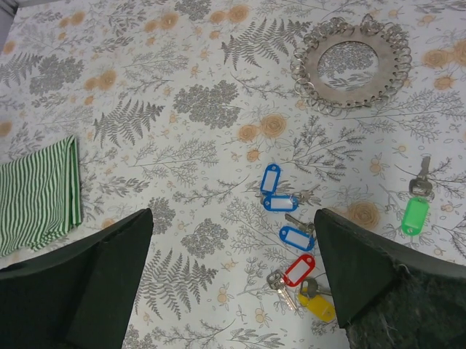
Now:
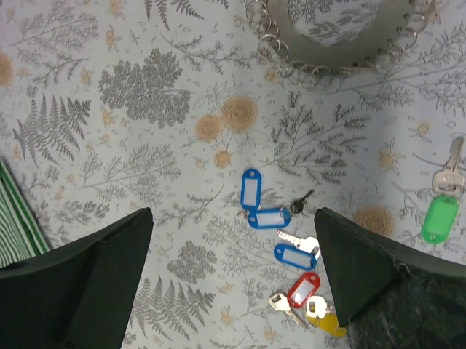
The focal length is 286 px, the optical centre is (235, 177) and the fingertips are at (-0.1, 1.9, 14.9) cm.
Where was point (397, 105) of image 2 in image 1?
[384, 131]
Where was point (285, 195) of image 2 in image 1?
[296, 186]
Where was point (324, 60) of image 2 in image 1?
[337, 98]
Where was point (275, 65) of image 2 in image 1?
[304, 98]
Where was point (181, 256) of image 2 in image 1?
[197, 231]
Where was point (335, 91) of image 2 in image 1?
[342, 118]
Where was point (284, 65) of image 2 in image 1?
[310, 99]
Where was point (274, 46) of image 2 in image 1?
[305, 87]
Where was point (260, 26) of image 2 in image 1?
[297, 75]
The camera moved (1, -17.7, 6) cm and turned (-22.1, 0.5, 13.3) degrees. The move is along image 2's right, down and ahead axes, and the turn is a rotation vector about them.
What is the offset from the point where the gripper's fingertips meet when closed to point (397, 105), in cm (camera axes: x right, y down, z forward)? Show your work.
In image 1: (384, 131)
Lens distortion: small
Corrected for the turn = (384, 131) rotated by (22.1, -0.5, -13.3) degrees = (376, -37)
Disparity in y = -37 − 105 = -142 px
Pixels from centre = -37 − 177 = -214 px
Depth = (focal length × move down − pixels from centre × move ahead) ÷ disparity = (286 × (-17.7) − (-214) × 6) ÷ (-142) = (-5062.2 − (-1284)) ÷ (-142) = -3778.2 ÷ (-142) = 26.6 cm
Right of the camera ≈ 15.3 cm
Down from the camera ≈ -6.9 cm
Offset = (right, down, depth) − fingertips = (15.3, -6.9, 26.6) − (-0.1, 1.9, 14.9) = (15.4, -8.8, 11.7) cm
Between the fingers? no
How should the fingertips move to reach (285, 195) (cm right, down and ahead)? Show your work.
In image 1: (296, 186)
Lens distortion: small
Corrected for the turn = (296, 186) rotated by (22.1, -0.5, -13.3) degrees = (285, 57)
Disparity in y = 57 − 195 = -138 px
Pixels from centre = 57 − 177 = -120 px
Depth = (focal length × move down − pixels from centre × move ahead) ÷ disparity = (286 × (-17.7) − (-120) × 6) ÷ (-138) = (-5062.2 − (-720)) ÷ (-138) = -4342.2 ÷ (-138) = 31.5 cm
Right of the camera = (x − centre x) × depth ÷ focal length = (285 − 235) × 31.5 ÷ 286 = 5.5 cm
Down from the camera = (y − centre y) × depth ÷ focal length = (195 − 177) × 31.5 ÷ 286 = 2.0 cm
Offset = (right, down, depth) − fingertips = (5.5, 2.0, 31.5) − (-0.1, 1.9, 14.9) = (5.6, 0.1, 16.6) cm
Between the fingers? no
